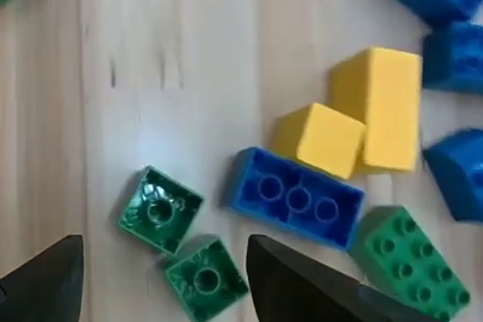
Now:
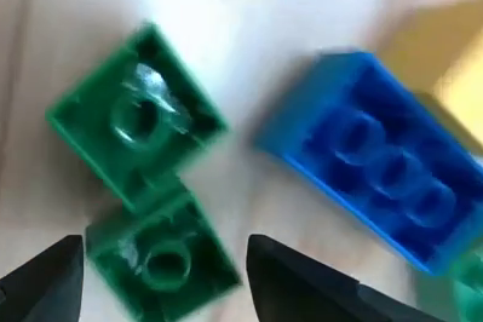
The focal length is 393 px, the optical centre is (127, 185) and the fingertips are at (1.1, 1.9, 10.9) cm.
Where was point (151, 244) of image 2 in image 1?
[194, 271]
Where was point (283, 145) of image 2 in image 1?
[235, 202]
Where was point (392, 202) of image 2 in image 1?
[308, 216]
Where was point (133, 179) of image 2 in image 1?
[170, 242]
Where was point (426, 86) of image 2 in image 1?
[292, 154]
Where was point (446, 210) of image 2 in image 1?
[335, 210]
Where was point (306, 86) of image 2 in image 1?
[235, 169]
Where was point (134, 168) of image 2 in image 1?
[168, 237]
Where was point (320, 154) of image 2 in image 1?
[257, 200]
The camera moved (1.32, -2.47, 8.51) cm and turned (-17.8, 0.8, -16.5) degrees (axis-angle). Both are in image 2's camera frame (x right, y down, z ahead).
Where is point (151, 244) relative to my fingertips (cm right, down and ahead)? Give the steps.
In image 1: (194, 271)
Lens distortion: small
With the camera's turn undone = (194, 271) rotated by (17.8, -0.8, 16.5) degrees = (178, 163)
Disparity in y = 163 - 244 = -81 px
Pixels from centre = 163 - 185 = -22 px
Depth = (focal length * move down - pixels from centre * move ahead) / disparity = (393 * (-2.47) - (-22) * 8.51) / (-81) = (-970.71 - (-187.22)) / (-81) = -783.49 / (-81) = 9.7 cm
Right of the camera = (x - centre x) * depth / focal length = (151 - 127) * 9.7 / 393 = 0.6 cm
Down from the camera = (y - centre y) * depth / focal length = (244 - 185) * 9.7 / 393 = 1.5 cm
Offset = (right, down, depth) - fingertips = (0.6, 1.5, 9.7) - (1.1, 1.9, 10.9) = (-0.5, -0.4, -1.2) cm
Would closing now pinch that exact spot? yes
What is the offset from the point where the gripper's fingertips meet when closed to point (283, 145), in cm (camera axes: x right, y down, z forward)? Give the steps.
In image 1: (235, 202)
Lens distortion: small
With the camera's turn undone = (235, 202) rotated by (17.8, -0.8, 16.5) degrees = (240, 110)
Disparity in x = 240 - 283 = -43 px
Pixels from centre = 240 - 127 = 113 px
Depth = (focal length * move right - pixels from centre * move ahead) / disparity = (393 * 1.32 - 113 * 8.51) / (-43) = (518.76 - 961.63) / (-43) = -442.87 / (-43) = 10.3 cm
Right of the camera = (x - centre x) * depth / focal length = (283 - 127) * 10.3 / 393 = 4.1 cm
Down from the camera = (y - centre y) * depth / focal length = (145 - 185) * 10.3 / 393 = -1.0 cm
Offset = (right, down, depth) - fingertips = (4.1, -1.0, 10.3) - (1.1, 1.9, 10.9) = (3.0, -2.9, -0.6) cm
Would closing now pinch that exact spot? no
